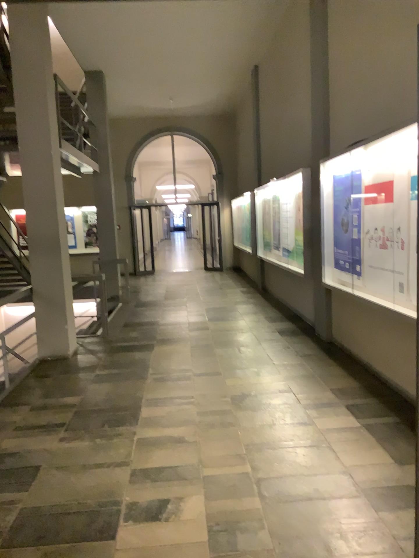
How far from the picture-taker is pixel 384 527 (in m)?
2.30

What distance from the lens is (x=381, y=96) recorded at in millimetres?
4047

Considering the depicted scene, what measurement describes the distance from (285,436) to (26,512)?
1.75 metres

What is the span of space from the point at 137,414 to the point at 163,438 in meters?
0.51

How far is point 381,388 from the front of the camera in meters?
4.15

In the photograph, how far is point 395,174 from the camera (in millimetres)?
3826

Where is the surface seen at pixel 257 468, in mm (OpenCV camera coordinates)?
(307, 1229, 2900)

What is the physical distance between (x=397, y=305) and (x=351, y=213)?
4.58 ft

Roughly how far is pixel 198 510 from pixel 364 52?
4.16 meters

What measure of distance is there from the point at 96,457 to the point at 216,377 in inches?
67.7

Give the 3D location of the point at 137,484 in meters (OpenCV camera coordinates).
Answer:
(-0.43, 1.28, 2.80)

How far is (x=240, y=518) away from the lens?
243 centimetres

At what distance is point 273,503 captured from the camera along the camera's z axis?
254cm

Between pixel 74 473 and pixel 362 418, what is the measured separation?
2133 mm

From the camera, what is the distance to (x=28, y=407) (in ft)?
13.5

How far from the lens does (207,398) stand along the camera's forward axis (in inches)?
161

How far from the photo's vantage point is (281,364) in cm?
488

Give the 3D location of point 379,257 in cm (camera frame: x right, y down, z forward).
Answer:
(153, -14, 413)
